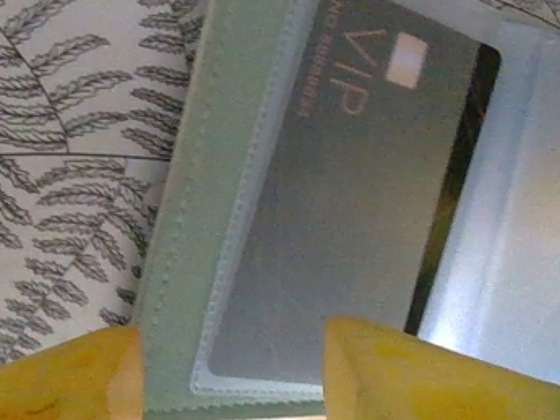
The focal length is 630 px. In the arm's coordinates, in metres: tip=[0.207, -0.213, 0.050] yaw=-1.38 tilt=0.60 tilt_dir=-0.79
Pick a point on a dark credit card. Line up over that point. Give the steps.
Dark credit card: at (390, 94)
Where the gripper would land: (141, 274)
Gap right in the image ≈ 0.058 m
Gap up in the image ≈ 0.033 m
Image right, in the arm's axes = (cos(yaw), sin(yaw)) = (cos(-1.38), sin(-1.38)) = (0.190, -0.982)
Image up, in the arm's axes = (-sin(yaw), cos(yaw)) = (0.982, 0.190)
Move = gap right · image right + gap up · image up = 0.058 · (0.190, -0.982) + 0.033 · (0.982, 0.190) = (0.043, -0.051) m
Target = tip + move = (0.207, -0.213) + (0.043, -0.051) = (0.250, -0.264) m
Distance to move = √(0.043² + (-0.051)²) = 0.067 m
Lined up to begin with (within 0.02 m)? 0.067 ≥ 0.02, so no
